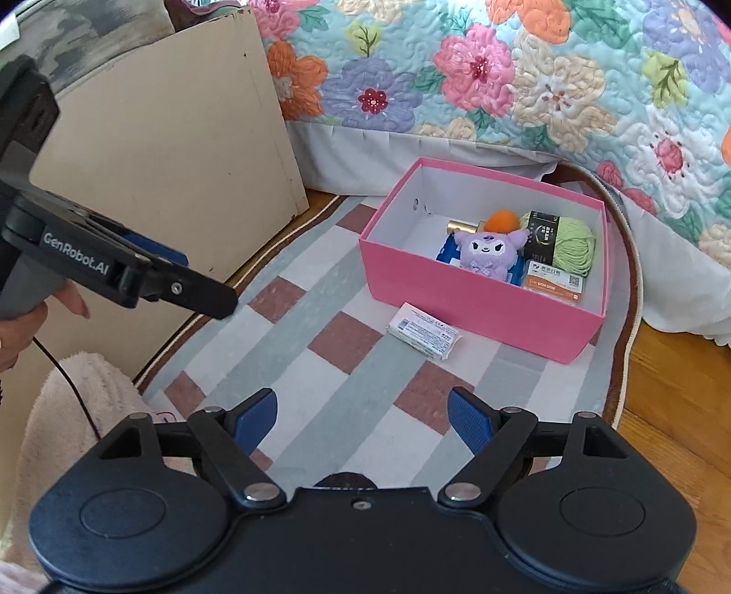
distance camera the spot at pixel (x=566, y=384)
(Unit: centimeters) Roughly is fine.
34
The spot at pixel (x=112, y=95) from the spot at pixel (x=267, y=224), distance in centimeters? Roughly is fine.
34
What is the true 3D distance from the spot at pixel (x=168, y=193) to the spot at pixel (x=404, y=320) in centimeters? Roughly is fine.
35
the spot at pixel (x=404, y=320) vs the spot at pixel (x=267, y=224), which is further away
spot at pixel (x=267, y=224)
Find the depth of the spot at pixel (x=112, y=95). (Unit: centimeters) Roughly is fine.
24
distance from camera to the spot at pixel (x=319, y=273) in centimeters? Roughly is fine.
50
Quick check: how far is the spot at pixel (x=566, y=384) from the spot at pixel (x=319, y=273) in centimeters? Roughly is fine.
37
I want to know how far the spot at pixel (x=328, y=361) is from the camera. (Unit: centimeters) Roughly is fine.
41
